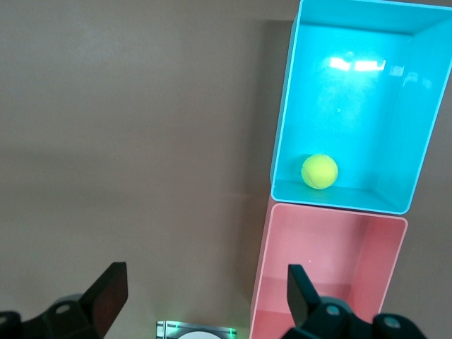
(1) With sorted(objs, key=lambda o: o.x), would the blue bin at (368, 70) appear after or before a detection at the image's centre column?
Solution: after
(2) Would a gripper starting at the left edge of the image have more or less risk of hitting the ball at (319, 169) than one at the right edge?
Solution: less
